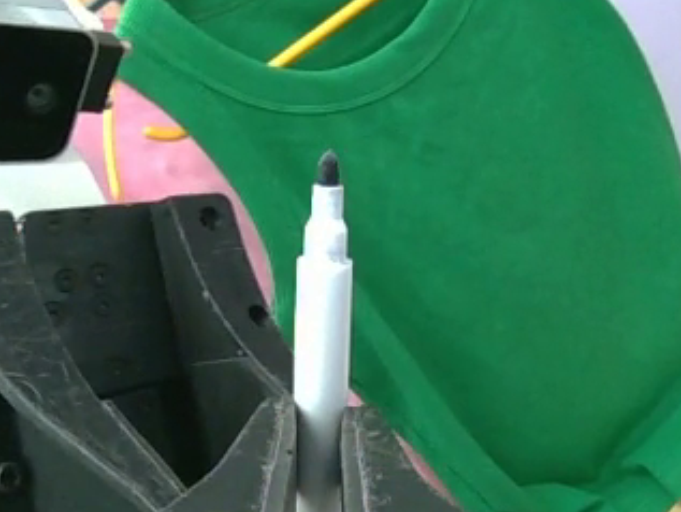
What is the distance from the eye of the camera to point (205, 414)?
23.0 cm

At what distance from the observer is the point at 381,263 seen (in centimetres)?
49.6

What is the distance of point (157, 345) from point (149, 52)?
9.39 inches

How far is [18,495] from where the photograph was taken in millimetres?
193

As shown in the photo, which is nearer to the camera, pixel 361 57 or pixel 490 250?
pixel 361 57

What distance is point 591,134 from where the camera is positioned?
0.520 metres

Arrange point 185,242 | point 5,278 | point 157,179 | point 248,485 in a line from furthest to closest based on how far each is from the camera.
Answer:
point 157,179 → point 185,242 → point 5,278 → point 248,485

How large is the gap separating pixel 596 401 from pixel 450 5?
0.918ft

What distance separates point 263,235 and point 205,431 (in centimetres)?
24.1

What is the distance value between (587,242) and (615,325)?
2.57 inches

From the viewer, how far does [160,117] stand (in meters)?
0.454

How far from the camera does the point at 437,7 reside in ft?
1.562

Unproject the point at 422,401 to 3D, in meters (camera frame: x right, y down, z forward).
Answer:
(0.050, 0.090, 0.517)

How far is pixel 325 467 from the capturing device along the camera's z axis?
140 millimetres

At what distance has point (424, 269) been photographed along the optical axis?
1.656 feet

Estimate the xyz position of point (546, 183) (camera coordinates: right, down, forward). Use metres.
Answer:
(0.125, -0.043, 0.517)

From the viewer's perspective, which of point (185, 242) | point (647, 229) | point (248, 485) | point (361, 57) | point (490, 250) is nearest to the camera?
point (248, 485)

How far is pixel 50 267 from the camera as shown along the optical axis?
21.7cm

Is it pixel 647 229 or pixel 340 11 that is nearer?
pixel 340 11

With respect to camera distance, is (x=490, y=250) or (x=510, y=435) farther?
(x=510, y=435)

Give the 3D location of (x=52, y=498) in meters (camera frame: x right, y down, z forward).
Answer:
(-0.067, 0.056, 0.190)

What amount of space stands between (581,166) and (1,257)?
401 millimetres

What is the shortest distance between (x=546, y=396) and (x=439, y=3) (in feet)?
0.851
